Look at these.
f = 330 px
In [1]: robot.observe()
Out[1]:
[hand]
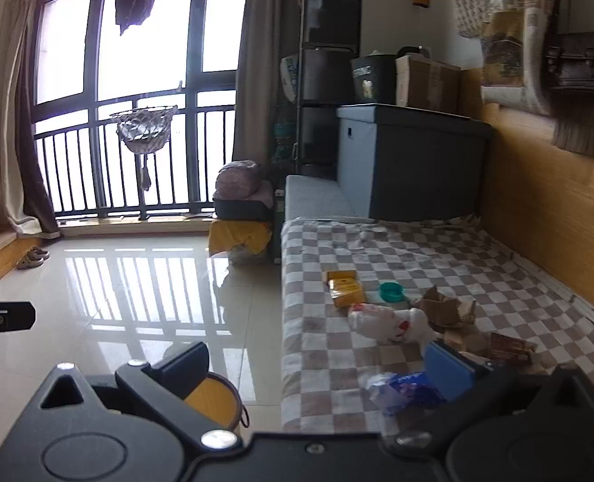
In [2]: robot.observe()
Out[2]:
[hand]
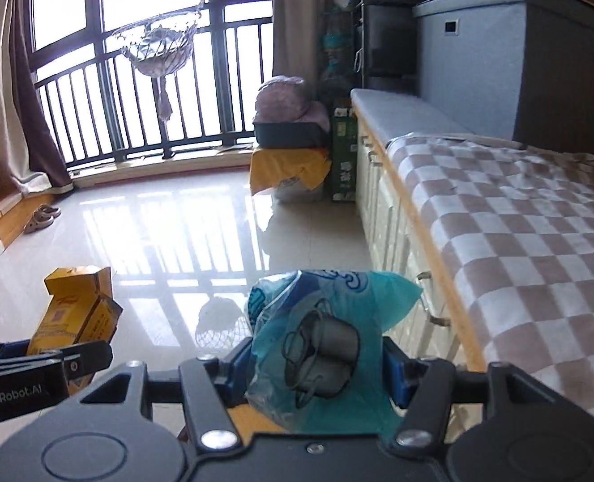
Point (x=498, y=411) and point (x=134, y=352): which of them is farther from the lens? point (x=134, y=352)
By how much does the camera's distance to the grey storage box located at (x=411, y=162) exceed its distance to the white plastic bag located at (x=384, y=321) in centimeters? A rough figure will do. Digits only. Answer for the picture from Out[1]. 43
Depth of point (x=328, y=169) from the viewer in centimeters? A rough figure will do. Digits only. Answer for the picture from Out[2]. 143
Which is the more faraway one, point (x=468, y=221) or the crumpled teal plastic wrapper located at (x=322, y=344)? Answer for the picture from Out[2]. point (x=468, y=221)
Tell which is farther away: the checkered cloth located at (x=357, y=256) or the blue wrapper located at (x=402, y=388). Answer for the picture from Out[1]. checkered cloth
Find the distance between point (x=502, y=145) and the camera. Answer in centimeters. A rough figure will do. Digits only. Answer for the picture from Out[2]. 51
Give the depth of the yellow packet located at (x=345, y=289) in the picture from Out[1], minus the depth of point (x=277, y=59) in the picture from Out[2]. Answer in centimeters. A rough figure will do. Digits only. -106
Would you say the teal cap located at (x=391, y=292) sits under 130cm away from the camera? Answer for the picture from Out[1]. yes
